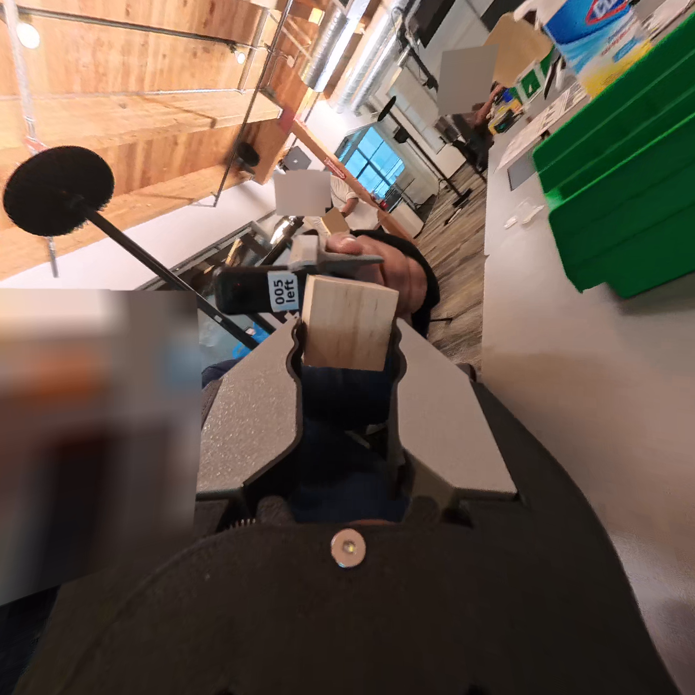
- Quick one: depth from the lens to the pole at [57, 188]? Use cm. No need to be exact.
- Close to 109 cm.
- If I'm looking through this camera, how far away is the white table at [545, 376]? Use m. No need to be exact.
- Maybe 0.24 m.
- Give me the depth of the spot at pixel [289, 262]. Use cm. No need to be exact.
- Approximately 16 cm.
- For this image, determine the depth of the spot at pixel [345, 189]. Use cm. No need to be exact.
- About 391 cm.
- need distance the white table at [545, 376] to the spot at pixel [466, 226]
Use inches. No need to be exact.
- 159 in
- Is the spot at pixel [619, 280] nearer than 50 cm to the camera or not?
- Yes
